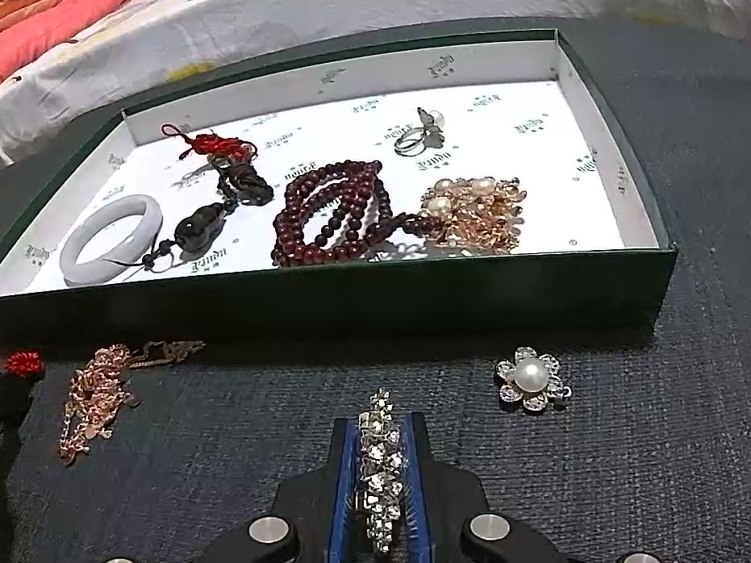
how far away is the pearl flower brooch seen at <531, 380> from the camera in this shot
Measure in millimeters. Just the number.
139
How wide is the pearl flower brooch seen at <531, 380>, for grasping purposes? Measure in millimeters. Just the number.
19
